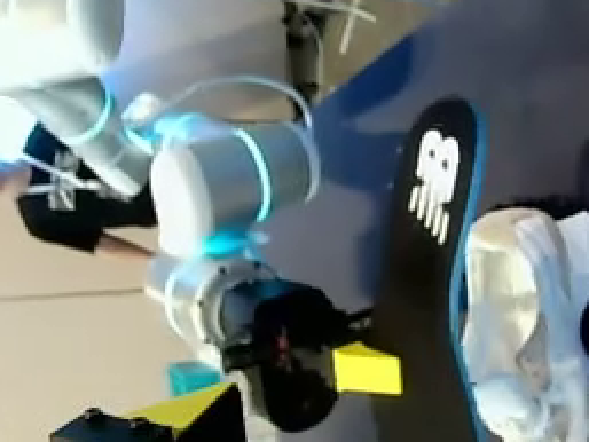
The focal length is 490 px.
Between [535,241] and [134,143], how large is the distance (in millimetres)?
638

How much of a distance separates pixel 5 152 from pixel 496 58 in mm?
1921

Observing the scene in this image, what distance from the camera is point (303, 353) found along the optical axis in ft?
1.01

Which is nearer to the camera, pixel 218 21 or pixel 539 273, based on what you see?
pixel 539 273

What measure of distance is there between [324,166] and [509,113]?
1.347ft

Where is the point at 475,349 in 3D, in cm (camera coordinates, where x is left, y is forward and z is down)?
(-14.9, 37.9, 11.0)

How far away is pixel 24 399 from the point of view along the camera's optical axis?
197.9cm

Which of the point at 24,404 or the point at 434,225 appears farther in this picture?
the point at 24,404

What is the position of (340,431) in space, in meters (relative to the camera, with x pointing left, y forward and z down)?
(-0.067, 0.820, 0.381)

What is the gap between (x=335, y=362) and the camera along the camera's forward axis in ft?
0.90

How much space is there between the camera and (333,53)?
232.3 cm

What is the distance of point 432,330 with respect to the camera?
0.23 meters

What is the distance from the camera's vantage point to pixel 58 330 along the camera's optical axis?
206.1cm

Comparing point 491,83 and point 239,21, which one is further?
point 239,21

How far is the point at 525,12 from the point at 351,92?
0.34 metres

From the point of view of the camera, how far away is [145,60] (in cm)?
224.0

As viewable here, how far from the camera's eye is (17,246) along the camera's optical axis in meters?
1.98

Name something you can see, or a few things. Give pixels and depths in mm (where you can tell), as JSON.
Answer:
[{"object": "insole", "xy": [434, 314], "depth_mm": 231}, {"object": "shoe", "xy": [525, 340]}]
